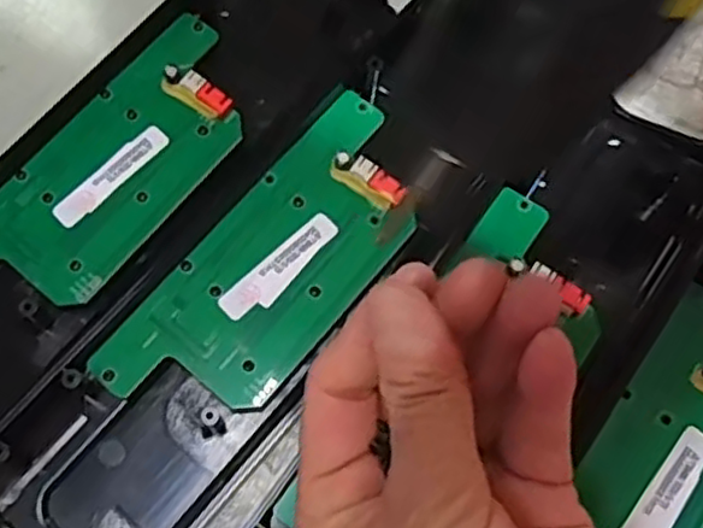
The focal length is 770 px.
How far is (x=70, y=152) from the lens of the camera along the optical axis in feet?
0.91

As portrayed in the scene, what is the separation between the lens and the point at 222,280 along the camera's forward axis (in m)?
0.27

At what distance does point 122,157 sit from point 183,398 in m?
0.09

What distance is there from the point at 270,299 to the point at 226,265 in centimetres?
2.0

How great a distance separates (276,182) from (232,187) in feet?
0.06

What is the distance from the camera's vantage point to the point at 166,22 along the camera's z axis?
301mm

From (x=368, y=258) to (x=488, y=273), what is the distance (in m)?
0.10

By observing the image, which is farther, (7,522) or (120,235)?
(120,235)

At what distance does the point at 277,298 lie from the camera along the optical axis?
0.27 m

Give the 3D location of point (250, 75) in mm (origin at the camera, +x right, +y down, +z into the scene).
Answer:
(-40, -74, 301)

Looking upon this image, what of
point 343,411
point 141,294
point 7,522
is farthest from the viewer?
point 141,294

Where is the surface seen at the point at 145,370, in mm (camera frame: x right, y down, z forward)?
(-69, 36, 256)

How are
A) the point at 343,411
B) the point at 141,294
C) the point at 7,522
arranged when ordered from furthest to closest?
the point at 141,294
the point at 7,522
the point at 343,411

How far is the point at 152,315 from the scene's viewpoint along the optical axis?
10.31 inches

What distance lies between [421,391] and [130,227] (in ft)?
0.47

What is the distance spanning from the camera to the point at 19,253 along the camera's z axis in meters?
0.27

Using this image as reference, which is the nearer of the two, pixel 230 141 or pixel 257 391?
pixel 257 391

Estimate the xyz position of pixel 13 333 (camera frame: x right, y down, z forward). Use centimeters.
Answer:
(-12.0, 2.5, 26.7)

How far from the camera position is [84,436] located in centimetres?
25.3

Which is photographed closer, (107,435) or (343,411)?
(343,411)

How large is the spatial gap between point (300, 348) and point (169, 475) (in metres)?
0.06

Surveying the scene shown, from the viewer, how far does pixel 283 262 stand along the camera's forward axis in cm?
27.1

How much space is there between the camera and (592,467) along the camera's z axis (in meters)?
0.26
